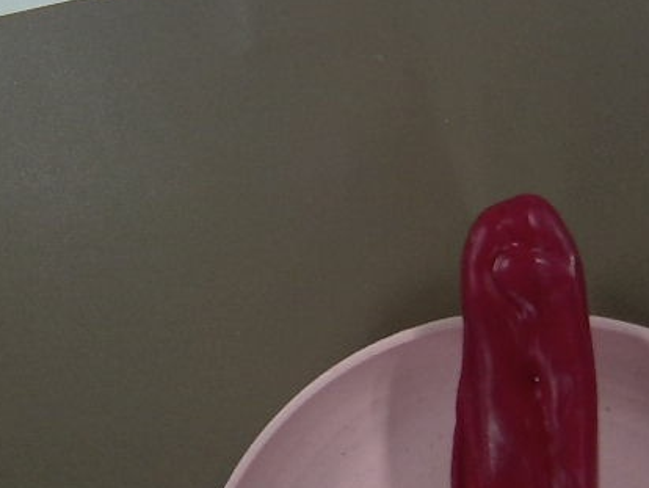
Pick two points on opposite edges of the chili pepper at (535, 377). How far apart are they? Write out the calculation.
Actual size ≈ 3.2 cm
Edges: (459, 381), (594, 374)
Size in the image = √((594 − 459)² + (381 − 374)²) = 135 px
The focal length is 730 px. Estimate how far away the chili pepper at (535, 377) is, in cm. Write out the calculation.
Depth = focal length × actual size / size in the image = 730 × 3.2 / 135 = 17.3 cm
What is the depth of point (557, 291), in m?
0.176
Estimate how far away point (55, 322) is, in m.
0.273
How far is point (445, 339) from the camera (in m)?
0.204
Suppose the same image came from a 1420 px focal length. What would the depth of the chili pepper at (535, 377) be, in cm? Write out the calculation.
Depth = focal length × actual size / size in the image = 1420 × 3.2 / 135 = 33.7 cm
